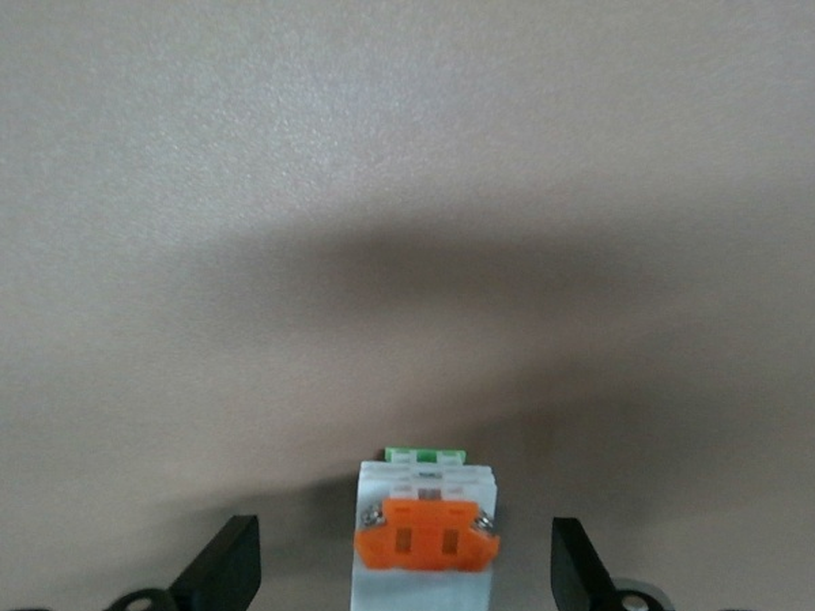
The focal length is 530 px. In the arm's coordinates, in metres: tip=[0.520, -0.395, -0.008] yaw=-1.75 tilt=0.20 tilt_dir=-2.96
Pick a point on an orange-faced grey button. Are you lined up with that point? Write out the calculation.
Orange-faced grey button: pixel (425, 558)
Going straight down, the gripper lands at: (406, 531)
Error right in the picture ≈ 0.004 m
Error up in the picture ≈ 0.009 m (measured in the arm's xy plane; from this camera angle, the point appears below the landing spot)
Picture right, in the arm's axes = (cos(yaw), sin(yaw)) = (cos(-1.75), sin(-1.75)) = (-0.178, -0.984)
Picture up, in the arm's axes = (-sin(yaw), cos(yaw)) = (0.984, -0.178)
Move = error right × picture right + error up × picture up = 0.004 × (-0.178, -0.984) + 0.009 × (0.984, -0.178) = (0.008, -0.006) m
Goal = tip + move = (0.520, -0.395) + (0.008, -0.006) = (0.528, -0.401) m
Distance to move = √(0.008² + (-0.006)²) = 0.010 m
Lined up (within 0.02 m)? 0.010 < 0.02, so yes
